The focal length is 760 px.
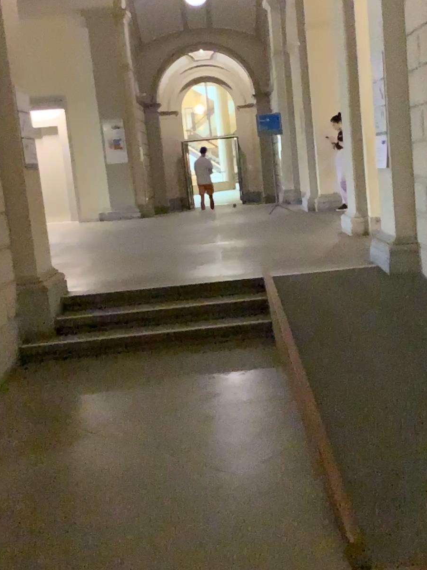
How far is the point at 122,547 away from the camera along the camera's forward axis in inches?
119

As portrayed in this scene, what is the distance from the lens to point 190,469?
3716 mm

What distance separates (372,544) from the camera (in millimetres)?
2778

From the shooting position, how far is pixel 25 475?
3.86 meters

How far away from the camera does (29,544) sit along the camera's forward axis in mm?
3147

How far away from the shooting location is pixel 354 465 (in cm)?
333

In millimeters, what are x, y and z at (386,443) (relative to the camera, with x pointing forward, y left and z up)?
(3496, -800, -734)

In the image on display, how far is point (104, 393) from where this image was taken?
5.04m

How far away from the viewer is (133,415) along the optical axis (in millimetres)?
4571

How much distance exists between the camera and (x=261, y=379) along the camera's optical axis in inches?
195
